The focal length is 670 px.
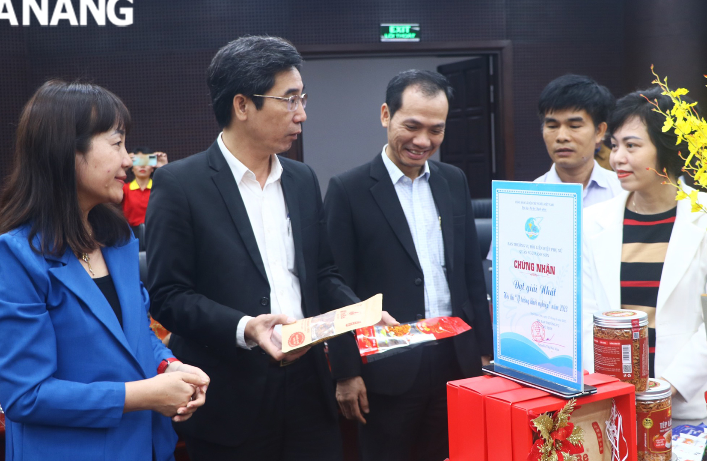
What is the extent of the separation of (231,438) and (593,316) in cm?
101

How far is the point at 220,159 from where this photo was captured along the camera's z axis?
188cm

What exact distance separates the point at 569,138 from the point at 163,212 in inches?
69.8

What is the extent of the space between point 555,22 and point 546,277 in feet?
22.3

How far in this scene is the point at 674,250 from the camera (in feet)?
5.88

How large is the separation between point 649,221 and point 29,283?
1607mm

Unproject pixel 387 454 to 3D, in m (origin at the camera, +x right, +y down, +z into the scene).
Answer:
(0.11, 0.73, 2.18)

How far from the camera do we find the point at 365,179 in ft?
7.51

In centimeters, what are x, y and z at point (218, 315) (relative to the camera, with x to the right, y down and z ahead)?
(-34, 21, 169)

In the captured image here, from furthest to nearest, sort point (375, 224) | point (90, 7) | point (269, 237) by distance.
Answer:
1. point (90, 7)
2. point (375, 224)
3. point (269, 237)

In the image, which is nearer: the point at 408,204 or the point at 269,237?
the point at 269,237

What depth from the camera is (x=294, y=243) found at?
1.91 metres

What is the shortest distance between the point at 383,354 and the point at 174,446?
1.84 ft

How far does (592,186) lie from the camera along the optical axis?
2.87 metres

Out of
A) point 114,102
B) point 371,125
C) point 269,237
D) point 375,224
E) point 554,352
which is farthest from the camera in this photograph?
point 371,125

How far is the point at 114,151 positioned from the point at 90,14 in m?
5.97

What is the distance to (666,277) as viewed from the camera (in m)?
1.77

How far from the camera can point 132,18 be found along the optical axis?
6.77 meters

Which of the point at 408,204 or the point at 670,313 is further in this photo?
the point at 408,204

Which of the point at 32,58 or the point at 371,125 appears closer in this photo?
the point at 32,58

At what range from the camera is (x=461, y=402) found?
1.16 m

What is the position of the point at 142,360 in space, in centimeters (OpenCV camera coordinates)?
(-48, 30, 154)

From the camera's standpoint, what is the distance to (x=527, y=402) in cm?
105
